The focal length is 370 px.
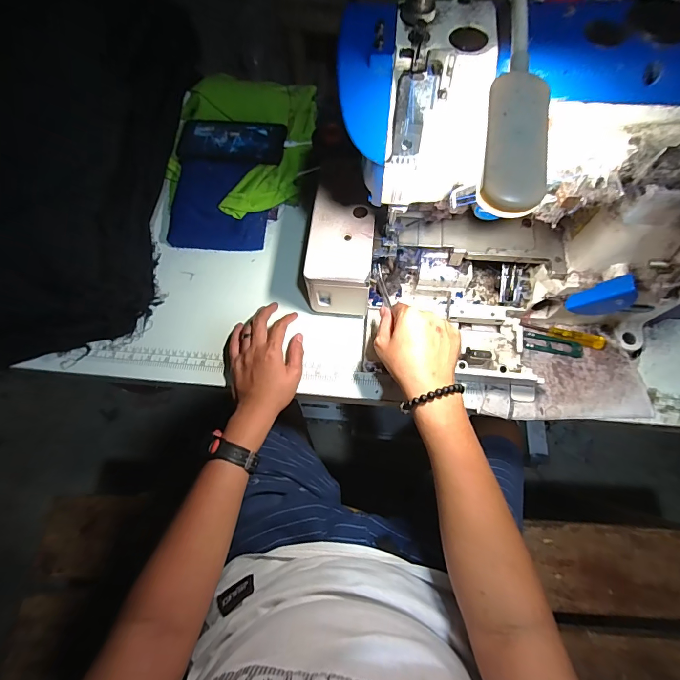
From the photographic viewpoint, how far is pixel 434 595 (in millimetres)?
397

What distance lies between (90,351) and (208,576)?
33.6 cm

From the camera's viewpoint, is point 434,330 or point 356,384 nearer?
point 434,330

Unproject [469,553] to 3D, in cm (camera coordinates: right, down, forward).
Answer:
(11.3, 18.5, 32.1)

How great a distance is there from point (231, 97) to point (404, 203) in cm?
41.6

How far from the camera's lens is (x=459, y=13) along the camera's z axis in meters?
0.24

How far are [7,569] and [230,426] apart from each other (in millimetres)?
1232

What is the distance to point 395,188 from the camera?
1.083 feet

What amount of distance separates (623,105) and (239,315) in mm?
440

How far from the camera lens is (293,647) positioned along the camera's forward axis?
1.017 feet

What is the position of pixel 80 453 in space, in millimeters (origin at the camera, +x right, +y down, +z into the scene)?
(-840, 367, 1201)

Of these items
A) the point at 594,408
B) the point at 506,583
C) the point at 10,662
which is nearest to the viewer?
the point at 506,583

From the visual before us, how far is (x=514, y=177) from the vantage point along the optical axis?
0.626 feet

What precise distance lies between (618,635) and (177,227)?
88.0 cm

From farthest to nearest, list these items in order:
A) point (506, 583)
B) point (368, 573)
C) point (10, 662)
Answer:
point (10, 662), point (368, 573), point (506, 583)

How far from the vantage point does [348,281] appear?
0.42m

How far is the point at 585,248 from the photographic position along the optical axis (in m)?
0.39

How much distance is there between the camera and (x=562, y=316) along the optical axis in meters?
0.49

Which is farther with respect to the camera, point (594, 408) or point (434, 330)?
point (594, 408)

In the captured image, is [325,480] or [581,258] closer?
[581,258]

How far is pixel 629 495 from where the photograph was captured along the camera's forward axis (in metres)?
1.07

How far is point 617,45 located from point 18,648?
0.95 m

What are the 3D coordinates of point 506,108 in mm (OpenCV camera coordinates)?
(88, -122, 196)
